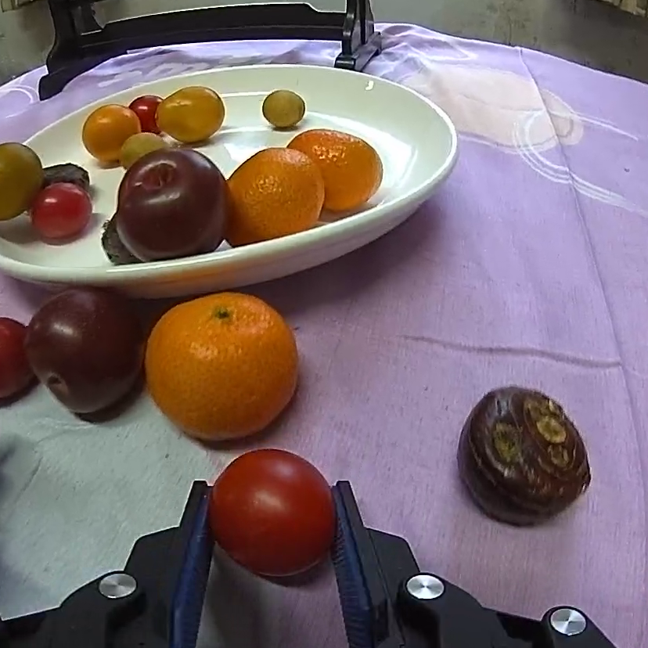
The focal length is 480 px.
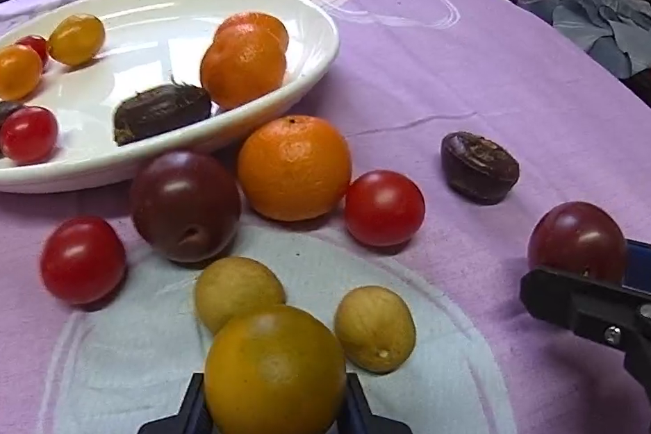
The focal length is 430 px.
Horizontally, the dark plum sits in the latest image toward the left.
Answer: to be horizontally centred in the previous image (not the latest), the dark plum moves right.
